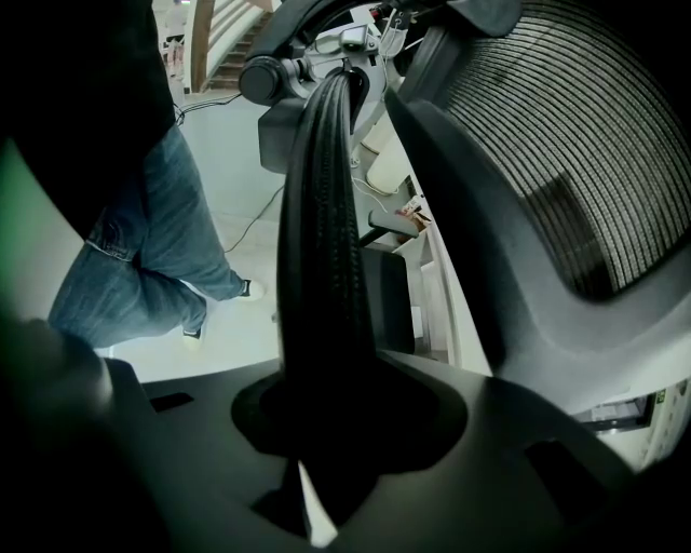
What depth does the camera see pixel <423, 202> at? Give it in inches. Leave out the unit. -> 41.3
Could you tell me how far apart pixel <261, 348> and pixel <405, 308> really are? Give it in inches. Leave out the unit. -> 32.6
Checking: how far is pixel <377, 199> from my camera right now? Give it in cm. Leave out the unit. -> 116.7
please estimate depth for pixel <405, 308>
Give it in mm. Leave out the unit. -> 701
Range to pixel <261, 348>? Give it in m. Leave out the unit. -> 0.845
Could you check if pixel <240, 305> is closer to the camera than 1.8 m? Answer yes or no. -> Yes.
